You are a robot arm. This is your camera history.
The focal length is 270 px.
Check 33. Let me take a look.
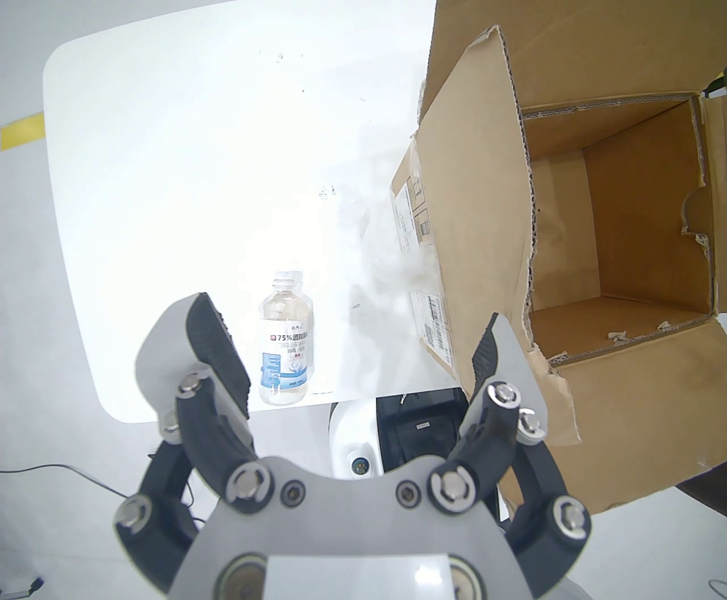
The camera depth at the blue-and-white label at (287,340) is 35.0 cm.
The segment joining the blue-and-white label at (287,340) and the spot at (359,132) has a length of 30.2 cm.
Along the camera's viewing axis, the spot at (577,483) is 19.7 cm out.
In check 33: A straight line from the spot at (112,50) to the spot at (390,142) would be 41.9 cm long.
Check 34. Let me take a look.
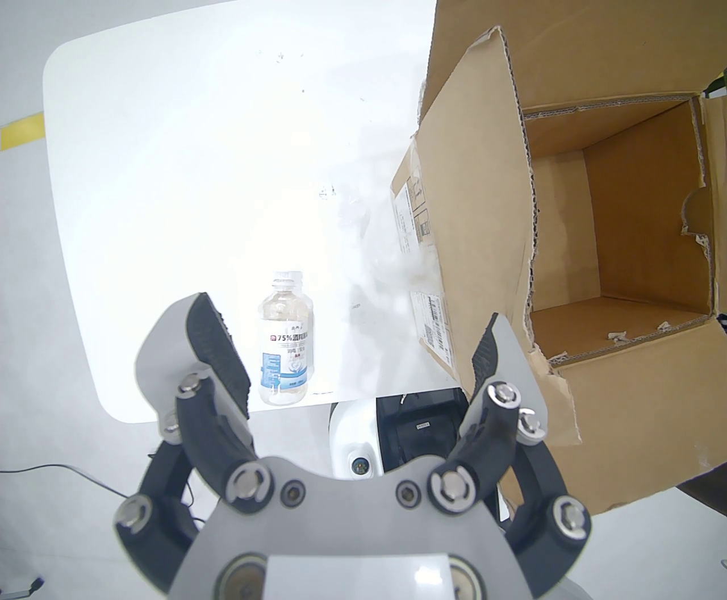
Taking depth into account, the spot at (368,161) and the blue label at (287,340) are 27.1 cm apart.
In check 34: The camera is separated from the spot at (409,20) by 35.0 cm.
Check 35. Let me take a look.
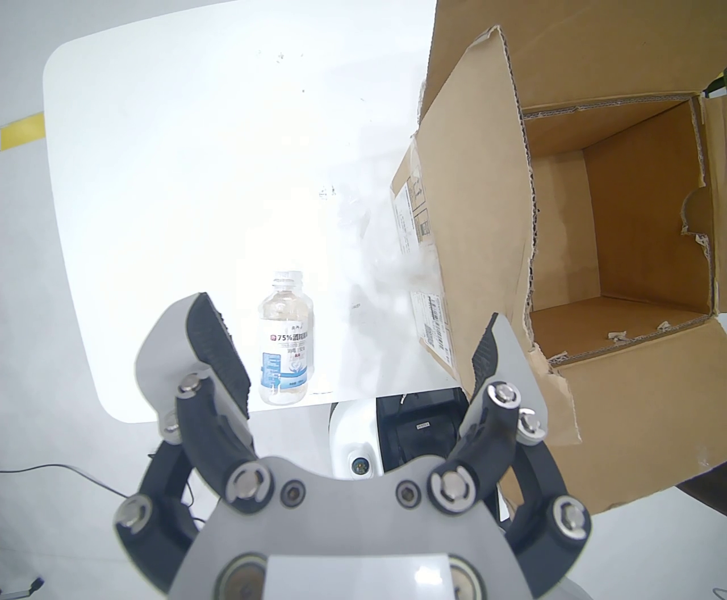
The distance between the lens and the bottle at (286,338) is 34.9 cm.
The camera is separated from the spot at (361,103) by 36.6 cm.
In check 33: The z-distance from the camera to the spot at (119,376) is 40.4 cm.
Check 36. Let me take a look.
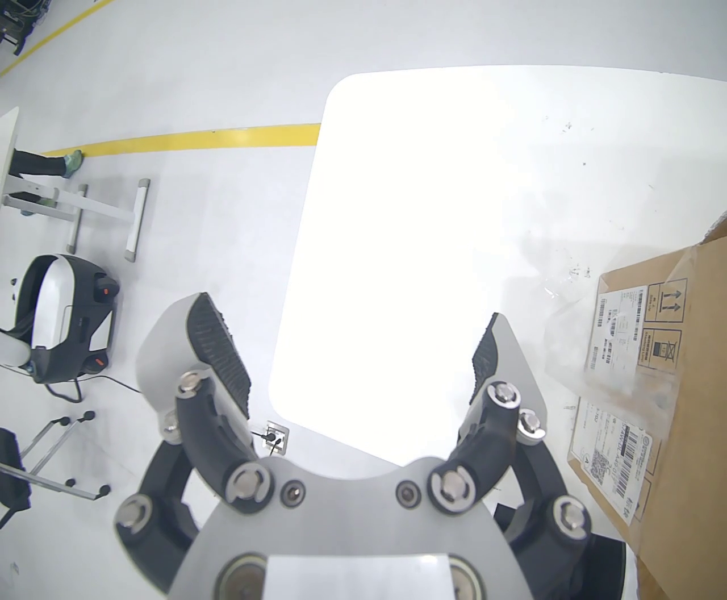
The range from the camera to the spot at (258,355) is 120.0 cm.
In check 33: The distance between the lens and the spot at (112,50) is 33.9 cm.
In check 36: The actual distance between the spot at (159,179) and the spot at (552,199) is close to 185.1 cm.
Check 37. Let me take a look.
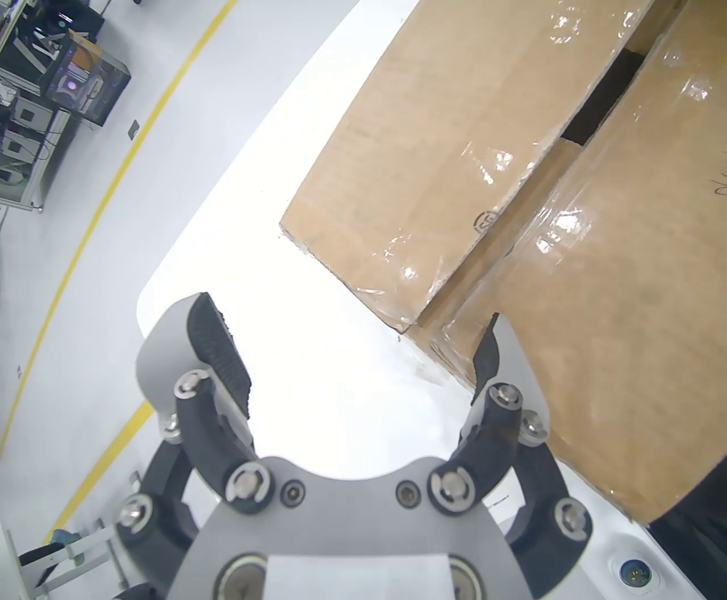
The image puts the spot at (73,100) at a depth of 181.0 cm.
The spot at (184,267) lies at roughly 46.5 cm from the camera.
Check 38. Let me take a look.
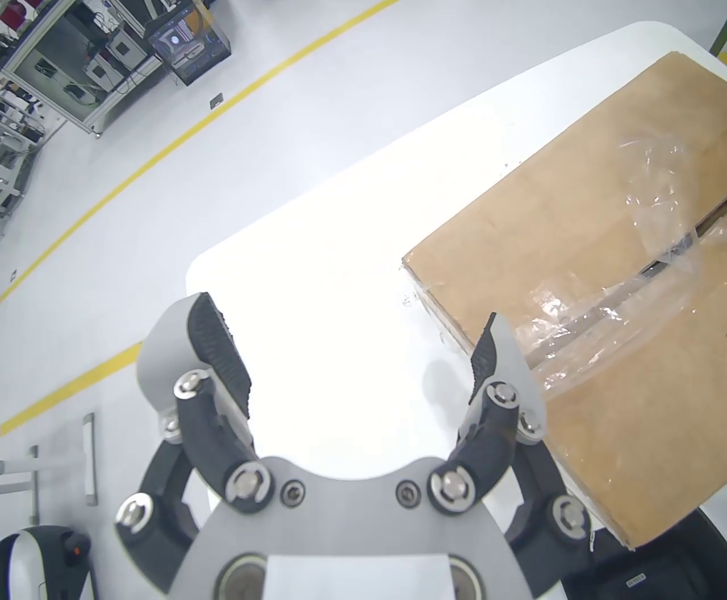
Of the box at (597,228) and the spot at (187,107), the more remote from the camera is the spot at (187,107).
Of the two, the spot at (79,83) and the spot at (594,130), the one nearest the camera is the spot at (594,130).
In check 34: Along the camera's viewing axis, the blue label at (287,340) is 35.0 cm out.
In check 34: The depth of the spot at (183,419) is 7.3 cm.
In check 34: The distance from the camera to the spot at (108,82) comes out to 34.6 cm.
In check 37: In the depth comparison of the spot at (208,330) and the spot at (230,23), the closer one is the spot at (208,330).
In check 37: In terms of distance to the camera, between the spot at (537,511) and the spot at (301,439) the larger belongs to the spot at (301,439).
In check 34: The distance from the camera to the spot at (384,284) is 40.5 cm.
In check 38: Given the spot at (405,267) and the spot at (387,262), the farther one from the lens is the spot at (387,262).
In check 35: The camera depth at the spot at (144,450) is 105.3 cm.
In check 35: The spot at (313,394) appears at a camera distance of 42.4 cm.
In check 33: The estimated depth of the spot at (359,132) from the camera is 37.2 cm.
